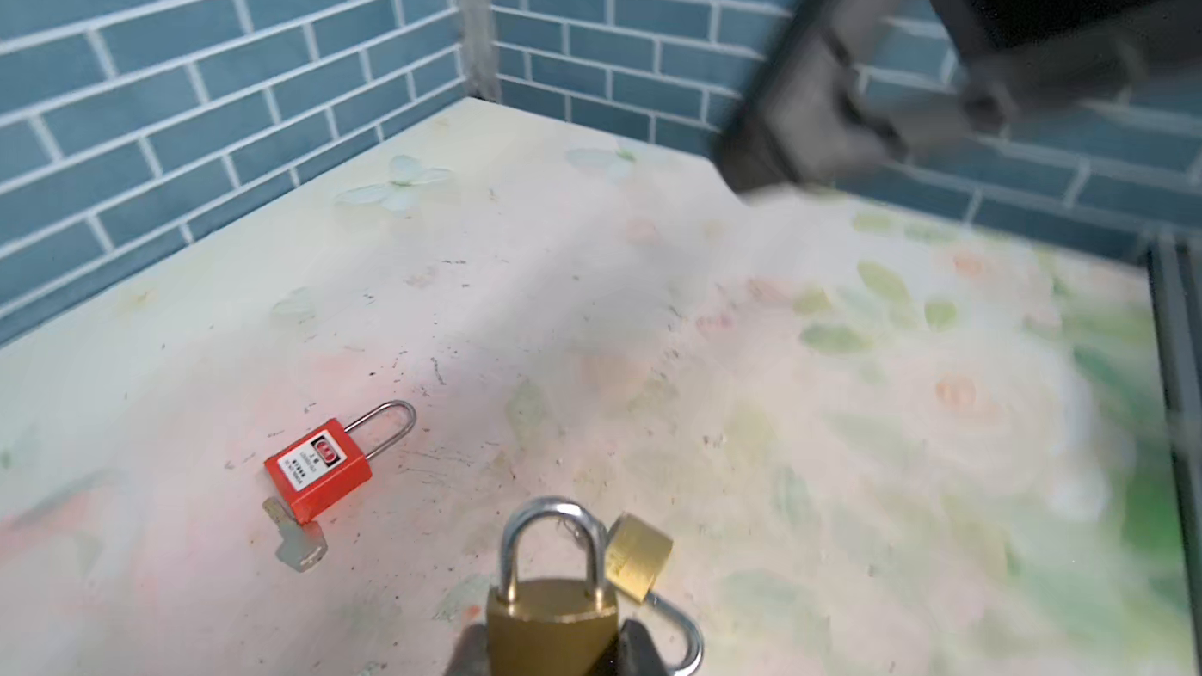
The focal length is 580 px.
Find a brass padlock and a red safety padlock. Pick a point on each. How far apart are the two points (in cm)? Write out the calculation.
Brass padlock: at (551, 620), depth ≈ 8.7 cm
Red safety padlock: at (322, 466), depth ≈ 32.7 cm
Offset in the image plane ≈ 13.3 cm
Depth offset = 32.7 - 8.7 = 24.0 cm
Distance = √(offset in the image plane² + depth offset²) = √(13.3² + 24.0²) = 27.4 cm
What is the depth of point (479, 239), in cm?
52.2
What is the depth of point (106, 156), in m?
0.48
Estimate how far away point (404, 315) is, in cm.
44.9
